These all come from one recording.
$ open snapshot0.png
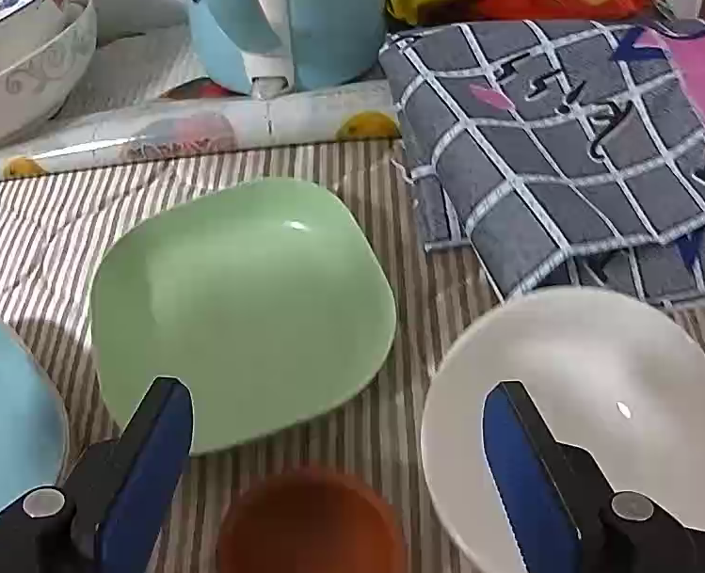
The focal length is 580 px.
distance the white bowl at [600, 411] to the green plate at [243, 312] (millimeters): 180
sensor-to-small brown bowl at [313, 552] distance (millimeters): 210
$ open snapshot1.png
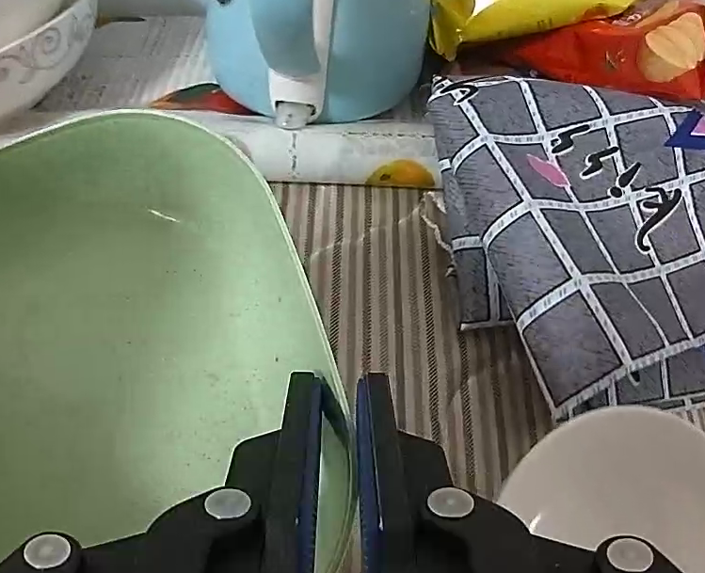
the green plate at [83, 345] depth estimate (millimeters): 153
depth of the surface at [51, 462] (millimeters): 143
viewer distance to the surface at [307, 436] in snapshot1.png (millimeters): 99
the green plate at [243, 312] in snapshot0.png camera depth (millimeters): 296
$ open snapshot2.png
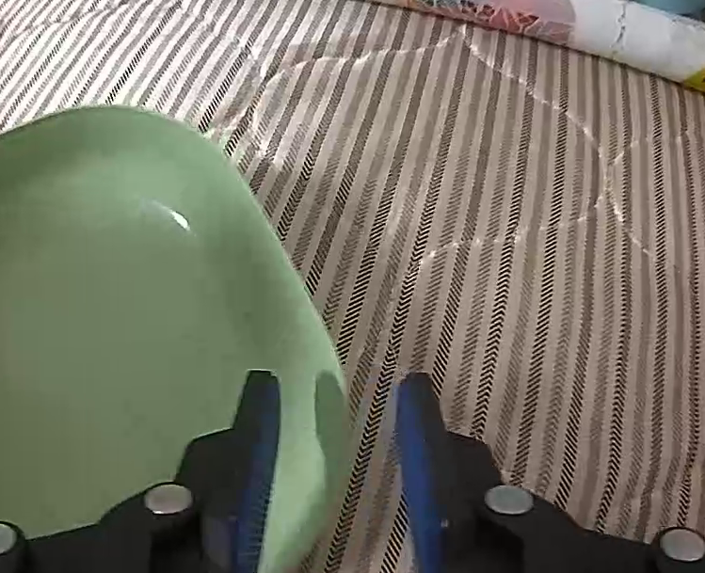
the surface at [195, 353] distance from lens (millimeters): 154
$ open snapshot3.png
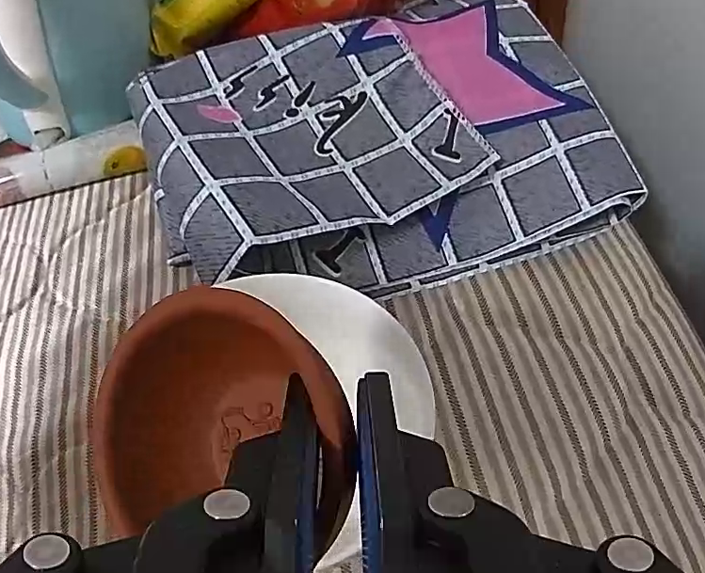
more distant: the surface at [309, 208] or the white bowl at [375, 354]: surface at [309, 208]
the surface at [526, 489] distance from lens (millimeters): 231
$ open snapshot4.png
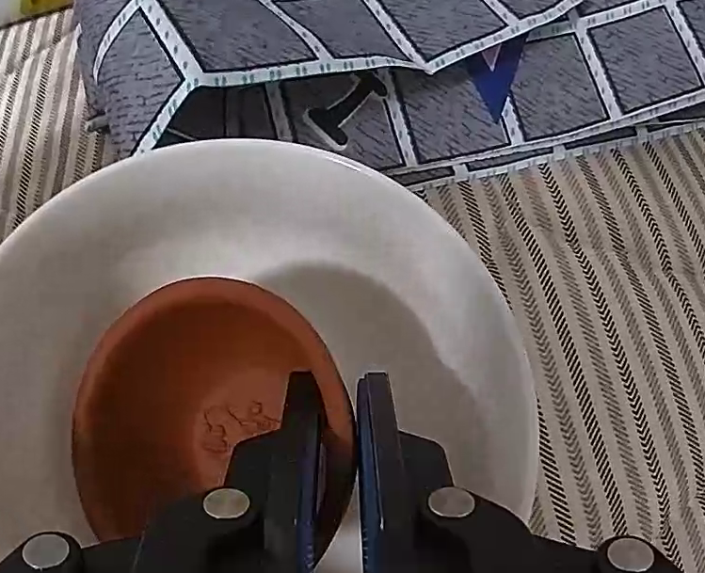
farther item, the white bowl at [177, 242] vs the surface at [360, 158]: surface at [360, 158]
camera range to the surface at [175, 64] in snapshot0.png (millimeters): 434
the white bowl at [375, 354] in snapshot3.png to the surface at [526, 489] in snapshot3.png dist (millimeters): 91
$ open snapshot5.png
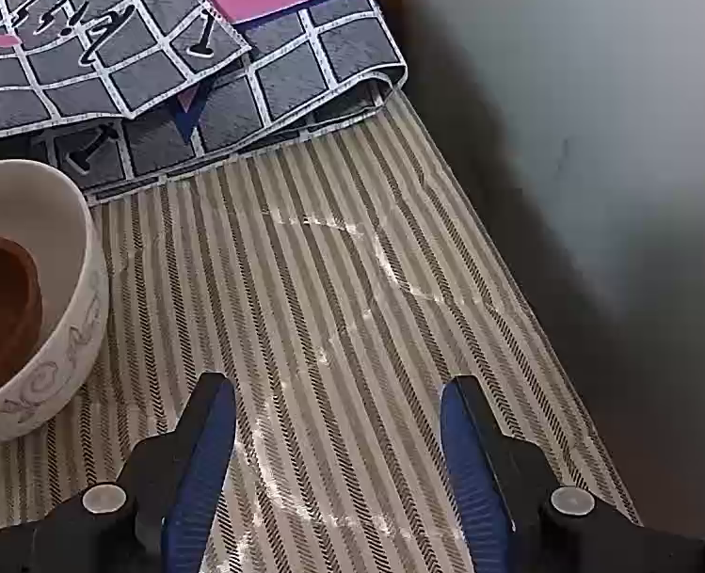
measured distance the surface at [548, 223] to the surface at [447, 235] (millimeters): 204
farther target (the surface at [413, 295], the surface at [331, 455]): surface at [413, 295]
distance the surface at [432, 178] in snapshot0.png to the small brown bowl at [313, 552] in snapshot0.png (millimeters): 193
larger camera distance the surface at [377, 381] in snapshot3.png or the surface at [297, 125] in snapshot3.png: surface at [297, 125] in snapshot3.png
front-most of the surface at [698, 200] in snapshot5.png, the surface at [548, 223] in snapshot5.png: surface at [698, 200] in snapshot5.png
